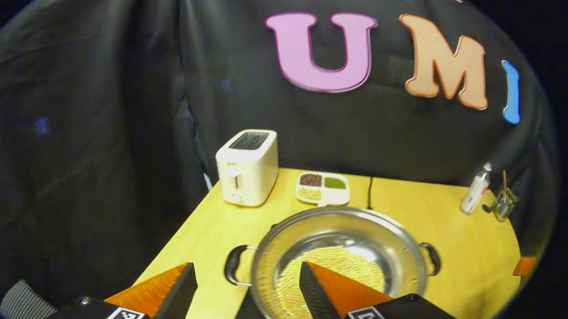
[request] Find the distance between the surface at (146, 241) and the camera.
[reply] About 585 millimeters from the camera.
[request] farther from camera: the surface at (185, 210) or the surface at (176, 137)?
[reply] The more distant is the surface at (185, 210).
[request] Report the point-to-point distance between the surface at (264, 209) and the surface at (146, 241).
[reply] I get 488 millimeters.
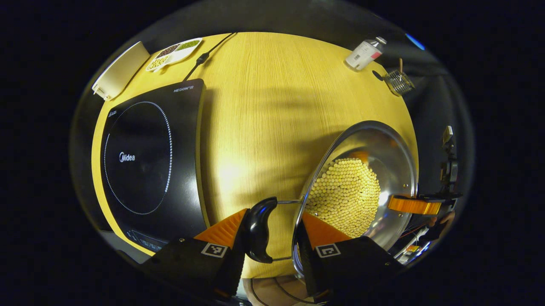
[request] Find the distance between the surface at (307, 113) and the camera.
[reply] About 228 millimeters from the camera.
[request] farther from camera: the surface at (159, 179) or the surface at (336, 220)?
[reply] The more distant is the surface at (336, 220).
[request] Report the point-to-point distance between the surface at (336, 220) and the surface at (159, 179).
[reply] I get 267 millimeters.
